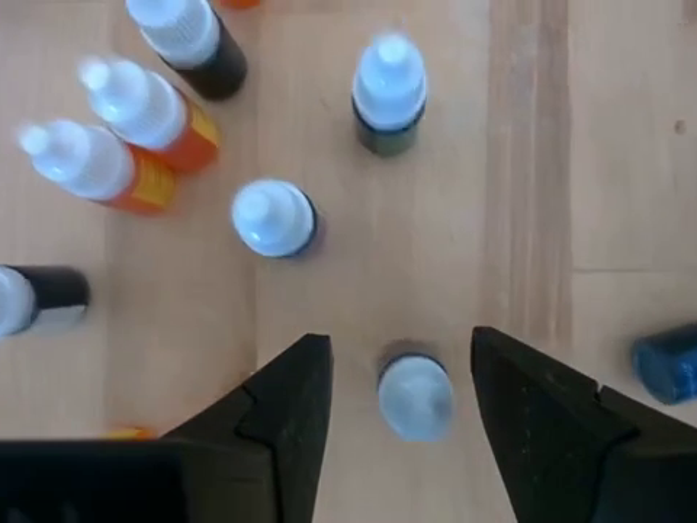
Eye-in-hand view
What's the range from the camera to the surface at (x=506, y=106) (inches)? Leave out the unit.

5.3

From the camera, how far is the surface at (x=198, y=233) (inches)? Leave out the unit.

5.5

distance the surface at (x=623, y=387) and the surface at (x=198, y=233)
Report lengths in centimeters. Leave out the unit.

13.1

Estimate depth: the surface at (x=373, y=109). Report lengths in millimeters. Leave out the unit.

106

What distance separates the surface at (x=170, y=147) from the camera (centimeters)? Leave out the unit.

12.1

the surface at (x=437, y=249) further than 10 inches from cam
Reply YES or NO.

NO

